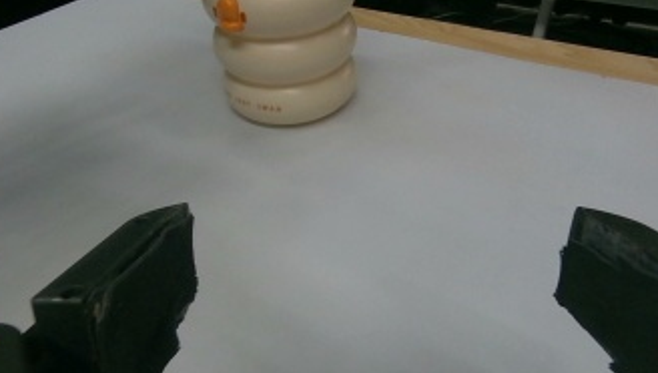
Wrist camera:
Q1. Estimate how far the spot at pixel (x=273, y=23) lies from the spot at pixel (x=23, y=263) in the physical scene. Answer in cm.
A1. Straight line: 19.6 cm.

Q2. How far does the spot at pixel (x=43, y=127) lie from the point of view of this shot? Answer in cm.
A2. Somewhere near 34.2 cm.

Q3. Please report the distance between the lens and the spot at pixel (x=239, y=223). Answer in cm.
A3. Close to 25.1 cm.

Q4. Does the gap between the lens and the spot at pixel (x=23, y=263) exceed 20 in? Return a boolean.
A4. False

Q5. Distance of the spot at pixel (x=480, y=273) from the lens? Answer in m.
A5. 0.214 m from the camera.

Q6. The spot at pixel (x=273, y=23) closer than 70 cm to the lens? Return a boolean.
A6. True

